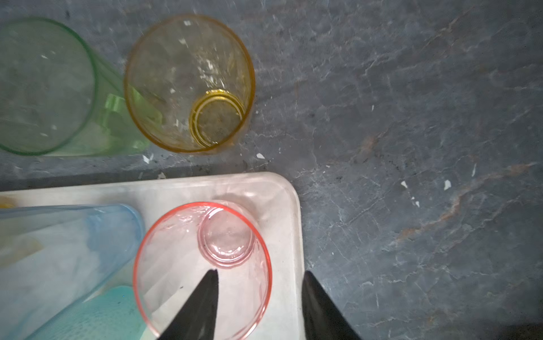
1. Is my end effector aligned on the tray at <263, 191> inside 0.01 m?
No.
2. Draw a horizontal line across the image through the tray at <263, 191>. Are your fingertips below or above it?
Below.
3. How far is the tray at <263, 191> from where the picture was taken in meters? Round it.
0.21 m.
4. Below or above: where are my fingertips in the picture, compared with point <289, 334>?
Above.
